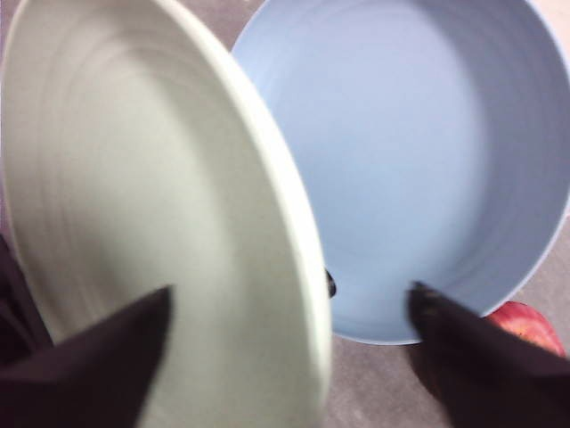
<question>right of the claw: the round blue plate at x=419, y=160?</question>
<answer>yes</answer>
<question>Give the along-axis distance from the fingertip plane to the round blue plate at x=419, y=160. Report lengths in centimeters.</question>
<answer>Roughly 9.5 centimeters.</answer>
